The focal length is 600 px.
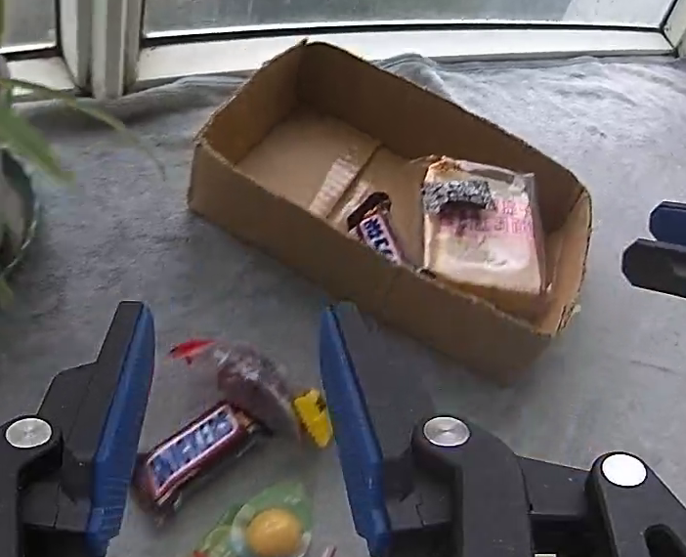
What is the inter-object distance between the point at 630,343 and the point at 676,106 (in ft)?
1.533

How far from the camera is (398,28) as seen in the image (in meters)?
0.584

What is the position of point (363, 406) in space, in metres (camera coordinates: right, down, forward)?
(0.003, 0.019, 0.089)

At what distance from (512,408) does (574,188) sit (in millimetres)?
178

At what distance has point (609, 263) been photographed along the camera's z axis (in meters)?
0.491

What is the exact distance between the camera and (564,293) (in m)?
0.381

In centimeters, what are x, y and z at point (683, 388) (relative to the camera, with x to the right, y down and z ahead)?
(27.8, 10.0, 42.9)

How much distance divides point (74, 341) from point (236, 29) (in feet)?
1.056

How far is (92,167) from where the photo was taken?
39.5cm

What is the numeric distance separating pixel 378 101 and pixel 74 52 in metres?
0.245

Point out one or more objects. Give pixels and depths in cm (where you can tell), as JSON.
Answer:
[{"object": "small yellow sweet", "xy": [313, 416]}, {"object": "dark red-ended packet", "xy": [249, 375], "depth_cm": 30.3}, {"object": "yellow-centred green packet", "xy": [274, 532], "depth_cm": 27.9}, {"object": "open cardboard box", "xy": [454, 317], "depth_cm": 35.4}, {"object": "large flat pink-printed packet", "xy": [484, 243], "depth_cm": 39.8}]

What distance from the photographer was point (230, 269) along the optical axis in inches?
15.05

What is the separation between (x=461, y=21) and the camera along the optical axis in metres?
0.622

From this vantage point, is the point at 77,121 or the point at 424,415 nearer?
the point at 424,415

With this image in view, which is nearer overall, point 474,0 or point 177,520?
point 177,520

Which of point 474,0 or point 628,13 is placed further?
point 628,13

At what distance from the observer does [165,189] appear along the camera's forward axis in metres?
0.403

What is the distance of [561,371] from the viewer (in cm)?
40.8
